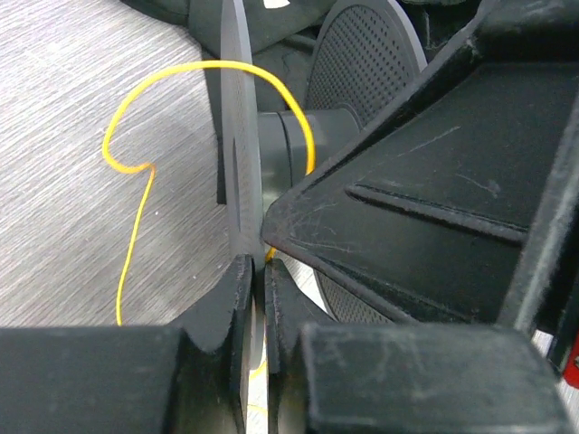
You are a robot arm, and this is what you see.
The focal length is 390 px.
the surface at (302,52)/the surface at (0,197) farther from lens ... the surface at (302,52)
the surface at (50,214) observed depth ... 27 centimetres
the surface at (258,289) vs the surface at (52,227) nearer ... the surface at (258,289)
